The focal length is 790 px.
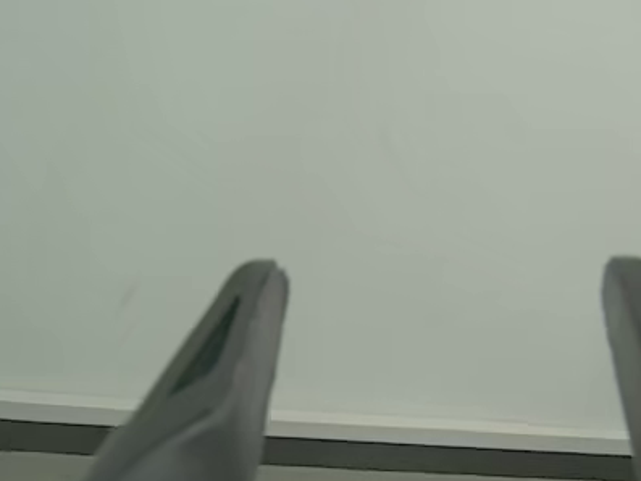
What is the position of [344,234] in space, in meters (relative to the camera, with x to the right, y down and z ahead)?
(0.023, -0.005, 0.704)

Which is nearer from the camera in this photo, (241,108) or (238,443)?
(238,443)

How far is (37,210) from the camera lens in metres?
0.689

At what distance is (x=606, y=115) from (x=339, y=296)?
0.290 metres

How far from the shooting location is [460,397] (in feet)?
2.611

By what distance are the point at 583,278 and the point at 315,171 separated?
0.278 meters

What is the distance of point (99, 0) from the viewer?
60.9 cm

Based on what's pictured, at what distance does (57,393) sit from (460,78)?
0.475 m

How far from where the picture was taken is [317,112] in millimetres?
651

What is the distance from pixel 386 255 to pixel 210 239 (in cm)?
15.6

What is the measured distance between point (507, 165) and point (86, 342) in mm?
415

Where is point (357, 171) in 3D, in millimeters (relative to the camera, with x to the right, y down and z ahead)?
(33, -59, 676)

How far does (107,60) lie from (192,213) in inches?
5.66

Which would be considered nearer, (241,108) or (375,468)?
(241,108)

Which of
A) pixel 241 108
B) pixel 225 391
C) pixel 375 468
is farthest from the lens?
pixel 375 468

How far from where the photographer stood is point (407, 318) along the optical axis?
0.748 meters

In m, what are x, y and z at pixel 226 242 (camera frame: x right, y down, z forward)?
(-0.079, 0.002, 0.705)

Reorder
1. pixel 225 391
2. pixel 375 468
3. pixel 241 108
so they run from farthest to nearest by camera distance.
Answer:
1. pixel 375 468
2. pixel 241 108
3. pixel 225 391

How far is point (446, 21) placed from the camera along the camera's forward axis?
24.28 inches

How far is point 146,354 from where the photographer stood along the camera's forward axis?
0.759 m

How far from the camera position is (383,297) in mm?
737

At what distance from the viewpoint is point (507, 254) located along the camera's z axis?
0.717 meters
